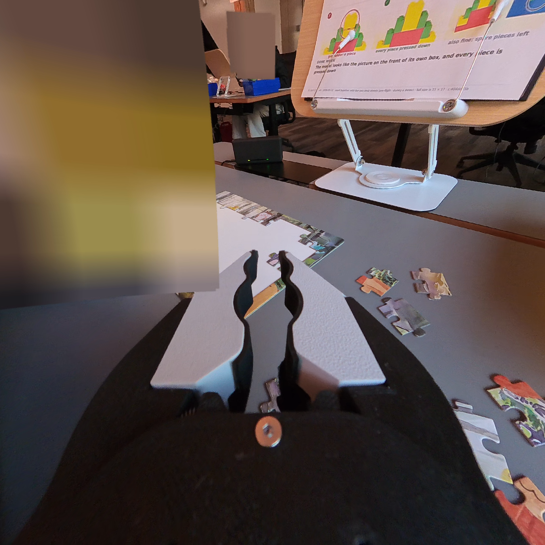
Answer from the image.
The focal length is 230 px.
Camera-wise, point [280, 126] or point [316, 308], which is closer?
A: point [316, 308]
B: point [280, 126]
A
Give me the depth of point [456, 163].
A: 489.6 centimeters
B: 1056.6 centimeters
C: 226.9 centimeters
C
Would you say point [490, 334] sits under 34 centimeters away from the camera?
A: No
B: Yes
B
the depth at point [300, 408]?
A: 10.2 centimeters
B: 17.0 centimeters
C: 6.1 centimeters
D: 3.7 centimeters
B
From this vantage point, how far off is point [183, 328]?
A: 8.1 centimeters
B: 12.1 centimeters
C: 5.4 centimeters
A
